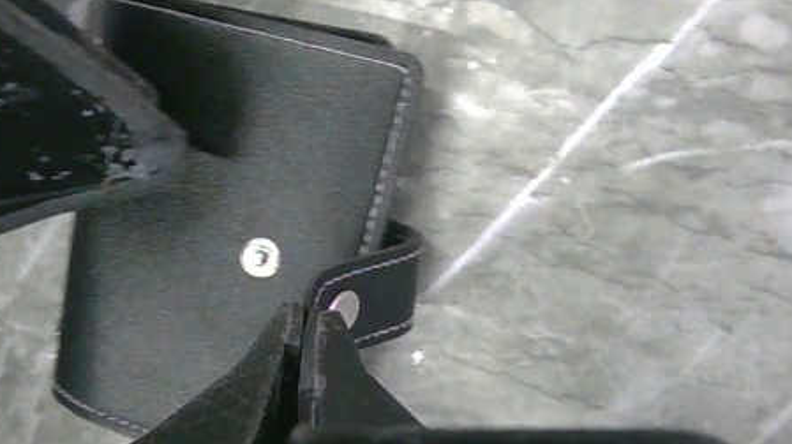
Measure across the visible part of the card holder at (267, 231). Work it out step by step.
True span ≈ 7.7 cm
Edge pixels: (102, 208), (420, 251)
Span in the image = sqrt((420 - 102)^2 + (251 - 208)^2) = 321 px
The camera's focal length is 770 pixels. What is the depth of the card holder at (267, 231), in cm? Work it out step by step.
Depth = focal length * true span / span in the image = 770 * 7.7 / 321 = 18.5 cm
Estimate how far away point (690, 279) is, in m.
0.171
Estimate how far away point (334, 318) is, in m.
0.136
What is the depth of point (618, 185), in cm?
17.2
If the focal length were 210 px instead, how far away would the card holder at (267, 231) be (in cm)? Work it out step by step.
Depth = focal length * true span / span in the image = 210 * 7.7 / 321 = 5.0 cm
